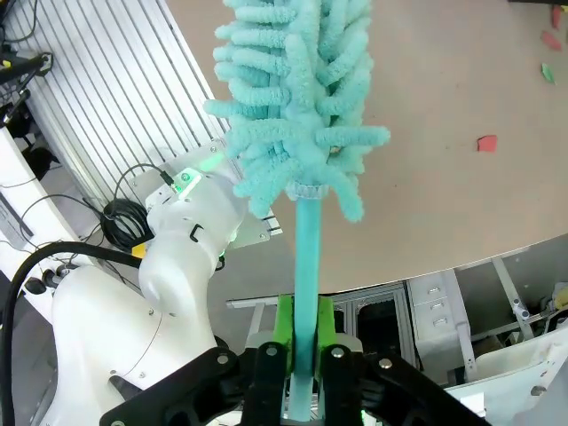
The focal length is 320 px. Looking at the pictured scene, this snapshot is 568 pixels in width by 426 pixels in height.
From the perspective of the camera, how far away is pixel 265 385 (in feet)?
0.294

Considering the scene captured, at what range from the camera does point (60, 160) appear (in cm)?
63.4

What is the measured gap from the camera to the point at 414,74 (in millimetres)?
327

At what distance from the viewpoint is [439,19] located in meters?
0.278

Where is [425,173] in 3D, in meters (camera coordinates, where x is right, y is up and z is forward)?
(0.197, 0.065, 0.400)

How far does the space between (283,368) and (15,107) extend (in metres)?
0.733

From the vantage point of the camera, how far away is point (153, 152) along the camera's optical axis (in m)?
0.612

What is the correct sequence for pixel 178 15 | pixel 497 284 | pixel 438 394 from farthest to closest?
pixel 497 284 → pixel 178 15 → pixel 438 394

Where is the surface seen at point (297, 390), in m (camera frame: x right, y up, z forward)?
(0.008, -0.071, 0.125)

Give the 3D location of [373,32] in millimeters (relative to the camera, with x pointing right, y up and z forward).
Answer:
(106, 211, 307)

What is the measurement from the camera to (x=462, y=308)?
1.503 meters

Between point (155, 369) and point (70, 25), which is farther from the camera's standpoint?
point (70, 25)

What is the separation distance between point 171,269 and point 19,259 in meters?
0.661

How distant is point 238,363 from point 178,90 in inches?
20.61

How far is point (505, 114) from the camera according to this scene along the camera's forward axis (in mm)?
321

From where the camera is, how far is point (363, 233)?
1.581 feet

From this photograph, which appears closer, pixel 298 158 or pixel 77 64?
pixel 298 158

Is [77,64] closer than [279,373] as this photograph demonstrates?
No

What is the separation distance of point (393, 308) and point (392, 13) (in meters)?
1.646

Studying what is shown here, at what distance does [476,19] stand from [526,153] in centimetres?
19.1

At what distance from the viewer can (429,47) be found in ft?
0.992

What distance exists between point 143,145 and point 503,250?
695mm

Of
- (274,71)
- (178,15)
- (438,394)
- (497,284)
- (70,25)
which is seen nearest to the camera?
(438,394)
